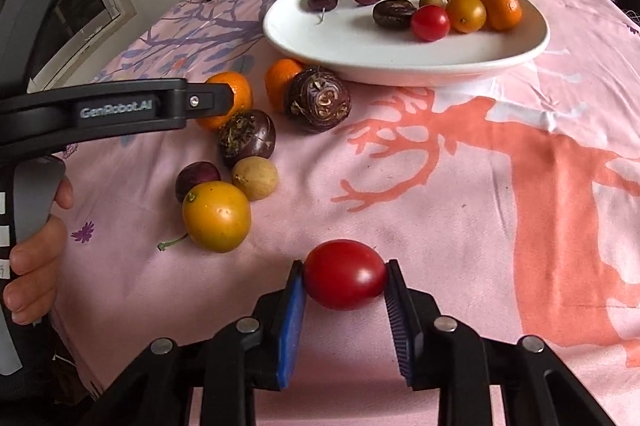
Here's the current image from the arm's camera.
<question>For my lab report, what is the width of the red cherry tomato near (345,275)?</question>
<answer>32 mm</answer>
